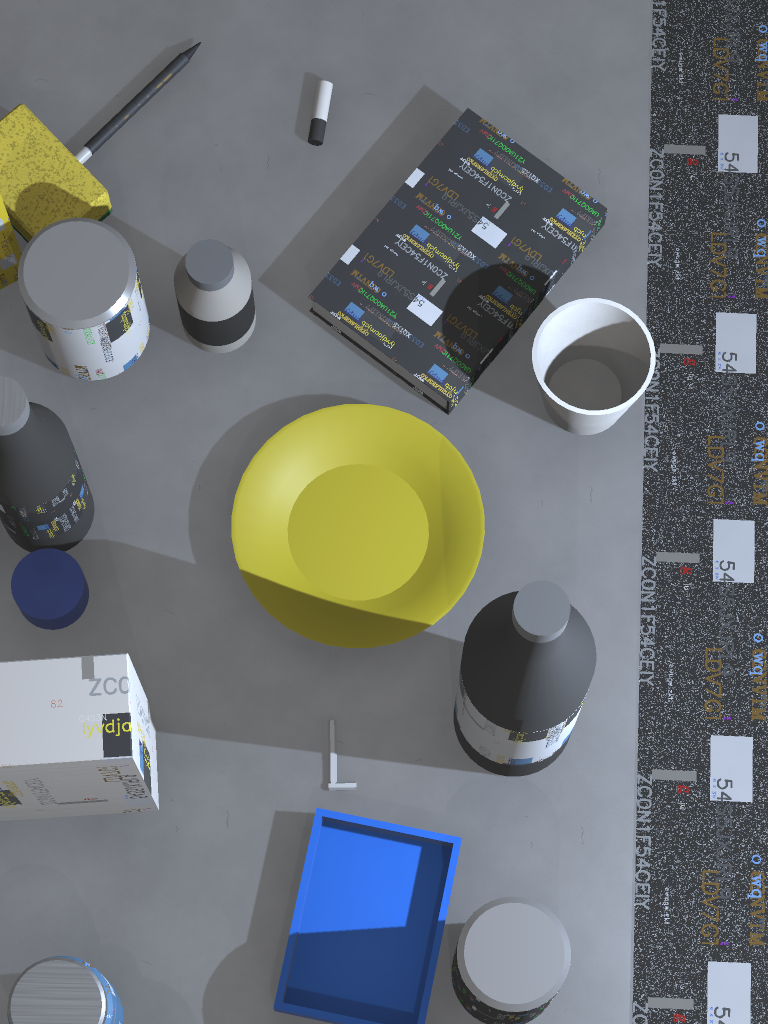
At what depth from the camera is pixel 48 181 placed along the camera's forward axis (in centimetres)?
173.8

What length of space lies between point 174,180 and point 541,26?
0.274m

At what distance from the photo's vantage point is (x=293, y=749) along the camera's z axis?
1672 millimetres

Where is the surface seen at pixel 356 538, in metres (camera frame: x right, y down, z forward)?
(-0.018, 0.017, 1.705)

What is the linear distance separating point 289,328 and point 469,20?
0.254 metres

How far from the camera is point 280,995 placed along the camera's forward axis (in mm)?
1609

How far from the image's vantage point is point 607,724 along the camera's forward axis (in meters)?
1.677

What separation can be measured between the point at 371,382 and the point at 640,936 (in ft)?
2.370

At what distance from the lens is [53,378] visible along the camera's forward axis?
1.737m

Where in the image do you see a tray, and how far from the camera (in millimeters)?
[367, 922], 1640 millimeters

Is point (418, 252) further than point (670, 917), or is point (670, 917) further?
point (670, 917)

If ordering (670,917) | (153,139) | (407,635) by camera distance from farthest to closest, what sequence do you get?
(670,917), (153,139), (407,635)

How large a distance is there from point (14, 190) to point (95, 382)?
0.450 feet

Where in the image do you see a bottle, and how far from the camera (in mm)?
(523, 680), 1459 mm

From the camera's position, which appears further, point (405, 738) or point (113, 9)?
point (113, 9)

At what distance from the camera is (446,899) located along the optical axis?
1.625 m

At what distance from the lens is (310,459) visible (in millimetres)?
1713

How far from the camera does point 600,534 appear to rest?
1710mm

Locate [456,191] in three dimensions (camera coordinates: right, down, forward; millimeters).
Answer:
(48, -212, 1744)
